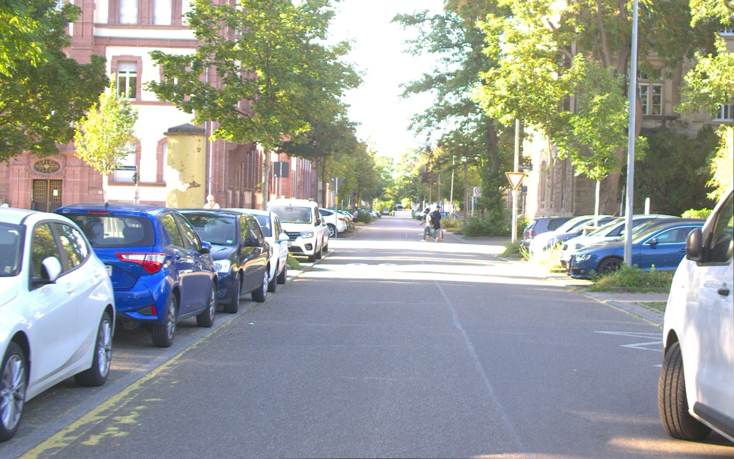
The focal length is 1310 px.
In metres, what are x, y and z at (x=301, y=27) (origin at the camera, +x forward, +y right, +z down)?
(33.95, -1.65, -5.07)

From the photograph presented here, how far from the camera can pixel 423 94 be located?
78.2 metres

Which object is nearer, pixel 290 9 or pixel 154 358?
pixel 154 358

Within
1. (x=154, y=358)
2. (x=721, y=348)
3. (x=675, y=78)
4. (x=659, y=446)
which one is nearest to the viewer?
(x=721, y=348)

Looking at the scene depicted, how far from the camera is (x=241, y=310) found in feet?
61.3

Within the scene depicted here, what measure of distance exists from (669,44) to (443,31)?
1464 cm

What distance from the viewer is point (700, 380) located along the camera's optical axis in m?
8.41

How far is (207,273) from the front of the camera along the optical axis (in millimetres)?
15187

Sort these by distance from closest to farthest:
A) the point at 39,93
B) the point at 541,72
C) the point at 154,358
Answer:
1. the point at 154,358
2. the point at 541,72
3. the point at 39,93

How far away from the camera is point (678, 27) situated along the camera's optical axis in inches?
2655

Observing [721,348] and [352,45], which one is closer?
[721,348]

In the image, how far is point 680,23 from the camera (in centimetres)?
6566

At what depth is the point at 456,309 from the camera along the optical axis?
20.4 metres

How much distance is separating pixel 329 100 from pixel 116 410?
23.3m

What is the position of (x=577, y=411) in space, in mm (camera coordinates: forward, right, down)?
(10235, 1668, 1450)

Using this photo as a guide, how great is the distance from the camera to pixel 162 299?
13.6 metres

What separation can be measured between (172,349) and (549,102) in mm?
35462

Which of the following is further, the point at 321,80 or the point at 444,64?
the point at 444,64

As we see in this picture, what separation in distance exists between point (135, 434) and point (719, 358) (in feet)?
12.6

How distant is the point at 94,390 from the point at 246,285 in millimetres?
7858

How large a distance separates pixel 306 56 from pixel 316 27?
139cm

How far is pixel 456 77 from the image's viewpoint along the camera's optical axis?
76.9 meters

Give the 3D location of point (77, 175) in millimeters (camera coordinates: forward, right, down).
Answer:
(69965, -15335, -2596)
